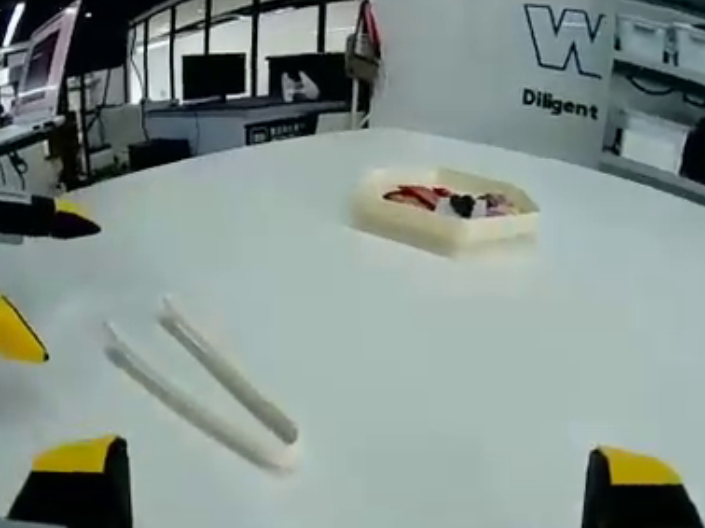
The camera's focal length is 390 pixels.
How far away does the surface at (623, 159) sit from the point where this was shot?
1.62 meters
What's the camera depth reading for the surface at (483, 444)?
0.16 meters
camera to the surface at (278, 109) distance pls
2.23 meters
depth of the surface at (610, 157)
1.66 meters
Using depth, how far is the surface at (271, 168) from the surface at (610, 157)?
1.83 meters
